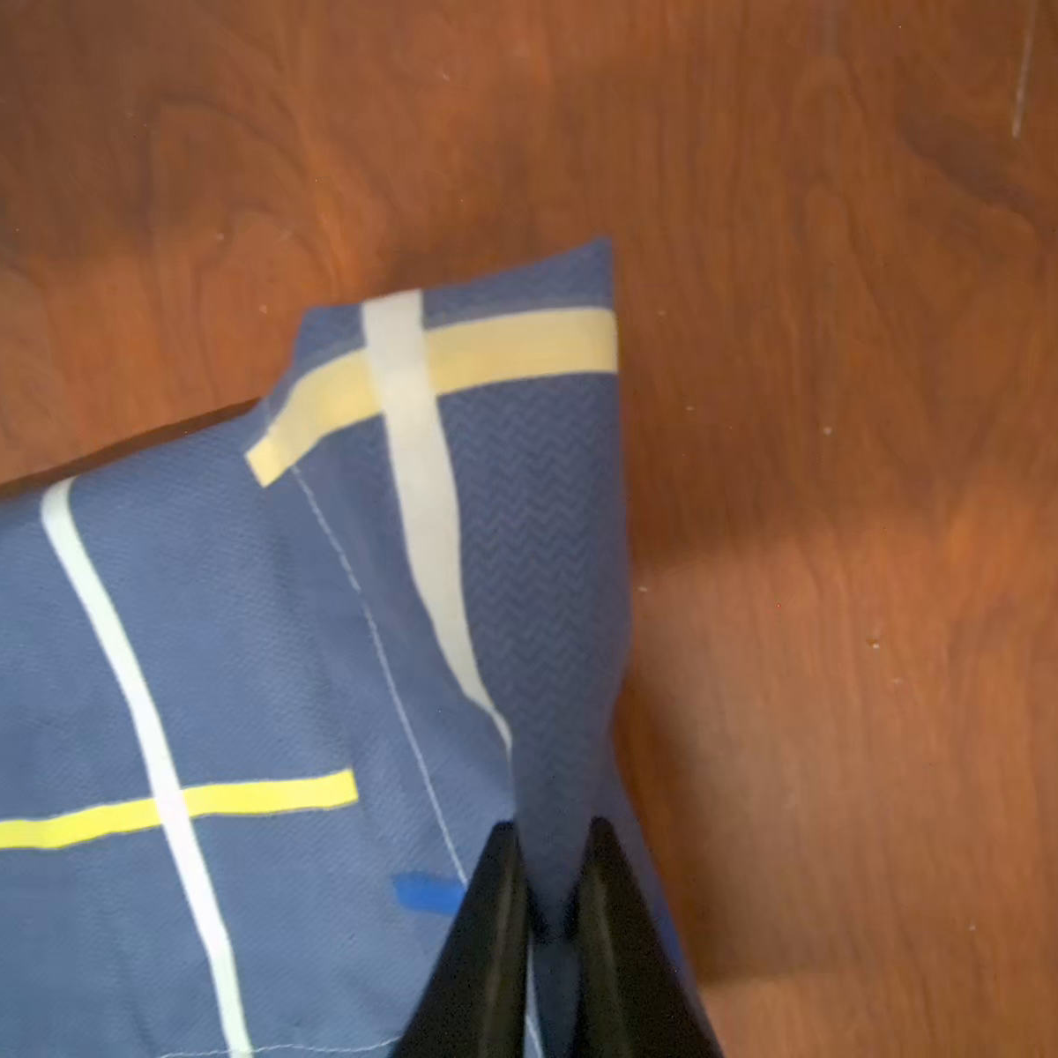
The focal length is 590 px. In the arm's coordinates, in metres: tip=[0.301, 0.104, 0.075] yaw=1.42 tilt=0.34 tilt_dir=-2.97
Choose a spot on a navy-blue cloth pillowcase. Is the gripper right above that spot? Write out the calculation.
Navy-blue cloth pillowcase: pixel (105, 685)
Spot straight below the gripper: (564, 861)
Gap right in the picture ≈ -0.139 m
Gap up in the picture ≈ -0.004 m
Picture right, in the arm's axes = (cos(yaw), sin(yaw)) = (cos(1.42), sin(1.42)) = (0.150, 0.989)
Picture up, in the arm's axes = (-sin(yaw), cos(yaw)) = (-0.989, 0.150)
Move = gap right × picture right + gap up × picture up = -0.139 × (0.150, 0.989) + (-0.004) × (-0.989, 0.150) = (-0.017, -0.138) m
New position = tip + move = (0.301, 0.104) + (-0.017, -0.138) = (0.284, -0.034) m
Distance to move = √((-0.017)² + (-0.138)²) = 0.139 m
Lined up (within 0.02 m)? 0.139 ≥ 0.02, so no
